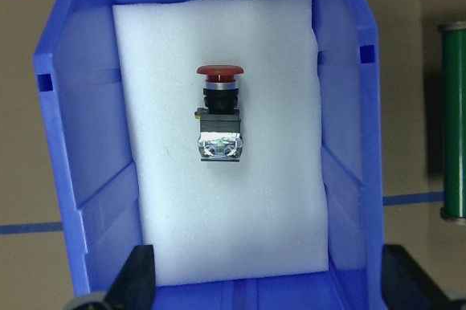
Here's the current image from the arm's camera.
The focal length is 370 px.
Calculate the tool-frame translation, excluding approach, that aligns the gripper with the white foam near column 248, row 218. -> 8 millimetres left, then 55 millimetres down
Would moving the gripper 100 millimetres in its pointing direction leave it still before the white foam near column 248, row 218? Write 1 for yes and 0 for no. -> 1
